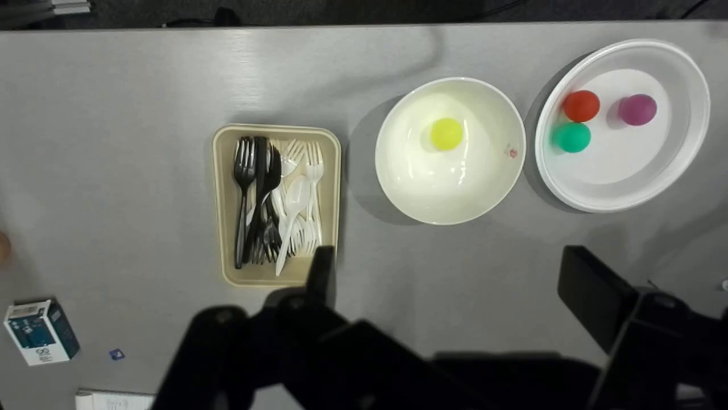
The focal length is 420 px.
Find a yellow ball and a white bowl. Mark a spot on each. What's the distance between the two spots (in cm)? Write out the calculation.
Yellow ball: at (446, 134), depth ≈ 51.9 cm
White bowl: at (443, 185), depth ≈ 56.2 cm
Gap in the image plane ≈ 6.2 cm
Depth gap = 56.2 - 51.9 = 4.3 cm
Straight-line distance = sqrt(gap in the image plane^2 + depth gap^2) = sqrt(6.2^2 + 4.3^2) = 7.5 cm
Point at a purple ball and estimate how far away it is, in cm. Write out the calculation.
Pixel: (638, 107)
Edges: (637, 94), (637, 125)
Size in the image = 125 - 94 = 31 px
Actual size ≈ 3.9 cm
Depth = focal length * actual size / size in the image = 420 * 3.9 / 31 = 52.8 cm
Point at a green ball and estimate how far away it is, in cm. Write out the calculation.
Pixel: (572, 134)
Edges: (571, 122), (571, 152)
Size in the image = 152 - 122 = 30 px
Actual size ≈ 3.9 cm
Depth = focal length * actual size / size in the image = 420 * 3.9 / 30 = 54.6 cm
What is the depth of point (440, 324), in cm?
67.6
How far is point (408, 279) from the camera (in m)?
0.64
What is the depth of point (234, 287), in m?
0.62
